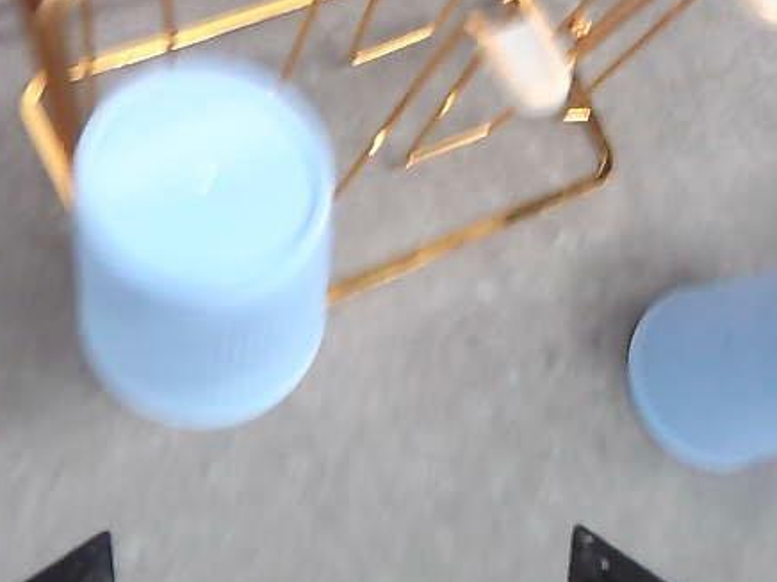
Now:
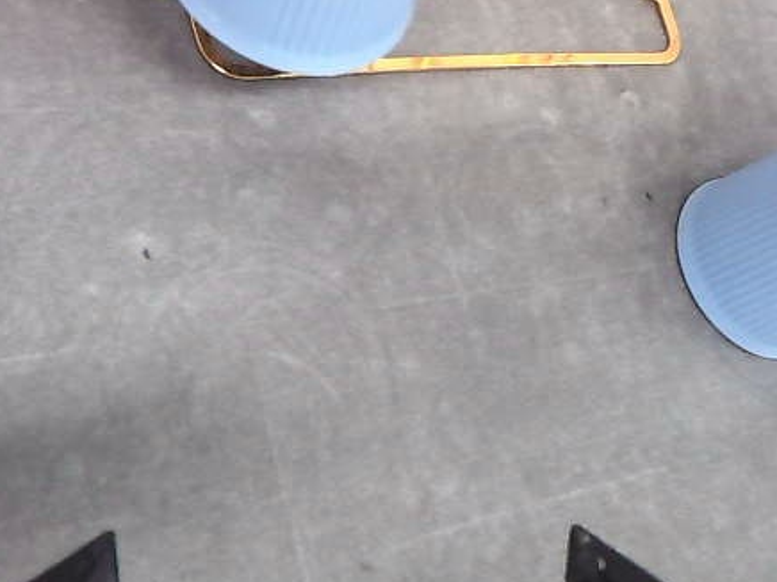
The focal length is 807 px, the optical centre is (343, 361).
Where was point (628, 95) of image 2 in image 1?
[562, 236]
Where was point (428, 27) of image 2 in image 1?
[352, 245]
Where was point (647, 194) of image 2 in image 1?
[593, 338]
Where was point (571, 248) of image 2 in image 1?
[521, 421]
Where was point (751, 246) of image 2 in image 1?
[690, 398]
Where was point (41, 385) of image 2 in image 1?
out of view
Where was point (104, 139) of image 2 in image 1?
[85, 470]
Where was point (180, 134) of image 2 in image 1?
[148, 440]
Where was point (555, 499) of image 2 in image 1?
out of view
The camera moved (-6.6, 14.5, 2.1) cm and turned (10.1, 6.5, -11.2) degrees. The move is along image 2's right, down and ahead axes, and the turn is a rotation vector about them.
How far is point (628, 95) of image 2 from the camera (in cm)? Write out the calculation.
In image 1: (562, 236)
Lens distortion: small
Without the rotation = (562, 236) rotated by (-10.1, -6.5, 11.2) degrees = (471, 414)
Shift in y = 414 − 95 = 319 px
Pixels from centre = 414 − 361 = 53 px
Depth = (focal length × move down − pixels from centre × move ahead) ÷ shift = (807 × 14.5 − 53 × 2.1) ÷ 319 = (11701.5 − 111.3) ÷ 319 = 11590.2 ÷ 319 = 36.3 cm
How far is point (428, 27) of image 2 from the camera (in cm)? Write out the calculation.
In image 1: (352, 245)
Lens distortion: small
Without the rotation = (352, 245) rotated by (-10.1, -6.5, 11.2) degrees = (269, 382)
Shift in y = 382 − 27 = 355 px
Pixels from centre = 382 − 361 = 21 px
Depth = (focal length × move down − pixels from centre × move ahead) ÷ shift = (807 × 14.5 − 21 × 2.1) ÷ 355 = (11701.5 − 44.1) ÷ 355 = 11657.4 ÷ 355 = 32.8 cm
